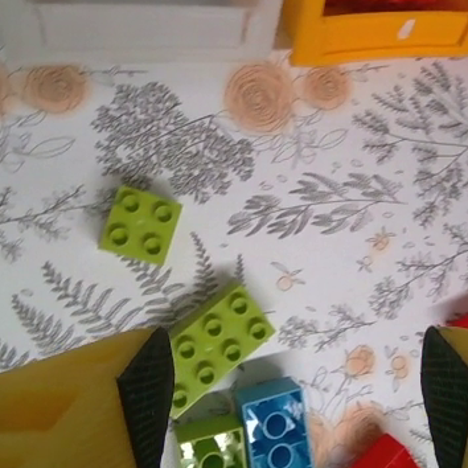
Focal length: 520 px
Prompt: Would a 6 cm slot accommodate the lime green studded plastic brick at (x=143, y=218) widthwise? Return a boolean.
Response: true

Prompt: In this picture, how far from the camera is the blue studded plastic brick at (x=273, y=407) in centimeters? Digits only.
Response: 25.5

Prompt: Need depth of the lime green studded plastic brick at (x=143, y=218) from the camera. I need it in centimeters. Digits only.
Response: 24.5

